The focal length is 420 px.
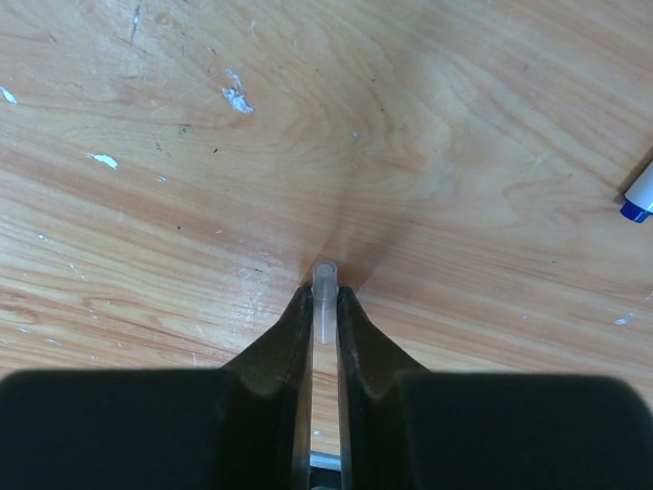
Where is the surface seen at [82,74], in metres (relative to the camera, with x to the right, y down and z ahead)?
(-0.060, -0.042, 0.103)

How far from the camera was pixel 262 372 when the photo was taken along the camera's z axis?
0.254 ft

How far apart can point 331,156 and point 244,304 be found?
0.067 m

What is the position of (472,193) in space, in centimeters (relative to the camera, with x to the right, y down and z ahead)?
(4.3, -1.5, 12.4)

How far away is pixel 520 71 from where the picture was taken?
102 millimetres

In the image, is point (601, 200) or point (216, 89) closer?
point (216, 89)

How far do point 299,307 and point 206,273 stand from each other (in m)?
0.043

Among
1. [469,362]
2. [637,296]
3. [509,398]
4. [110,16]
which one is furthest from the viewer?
[469,362]

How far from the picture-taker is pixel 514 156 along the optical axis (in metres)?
0.117

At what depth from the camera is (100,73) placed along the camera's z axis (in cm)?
10.3

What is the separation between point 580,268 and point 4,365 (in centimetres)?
23.2

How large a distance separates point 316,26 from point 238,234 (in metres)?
0.066

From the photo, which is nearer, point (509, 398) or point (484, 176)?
point (509, 398)

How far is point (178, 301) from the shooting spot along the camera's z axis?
15.4 centimetres

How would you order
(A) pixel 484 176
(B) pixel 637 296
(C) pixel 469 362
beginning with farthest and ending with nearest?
(C) pixel 469 362 > (B) pixel 637 296 > (A) pixel 484 176

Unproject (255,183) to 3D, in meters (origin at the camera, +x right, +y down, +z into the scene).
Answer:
(-0.021, -0.018, 0.123)

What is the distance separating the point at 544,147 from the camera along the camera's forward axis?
0.377 ft

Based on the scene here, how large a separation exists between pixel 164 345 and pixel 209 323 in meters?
0.025

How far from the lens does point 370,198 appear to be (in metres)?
0.126

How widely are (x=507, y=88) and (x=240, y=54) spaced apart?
66 mm

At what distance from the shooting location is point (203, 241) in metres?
0.136

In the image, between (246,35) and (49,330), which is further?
(49,330)

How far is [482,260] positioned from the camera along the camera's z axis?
0.141 metres
